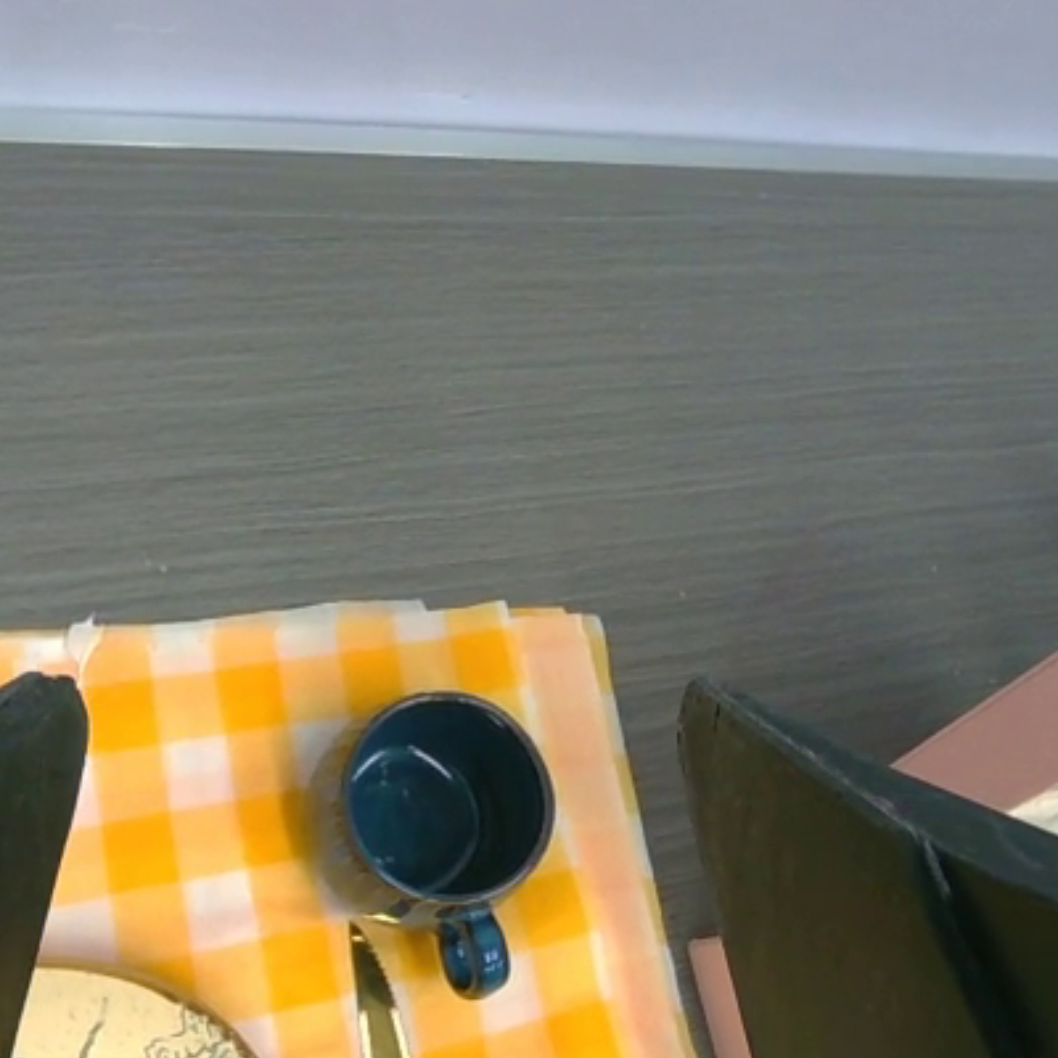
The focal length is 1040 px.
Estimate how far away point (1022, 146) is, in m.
0.716
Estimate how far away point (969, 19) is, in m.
0.594
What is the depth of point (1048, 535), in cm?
57.2
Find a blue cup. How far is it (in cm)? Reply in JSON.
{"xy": [432, 797], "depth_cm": 41.2}
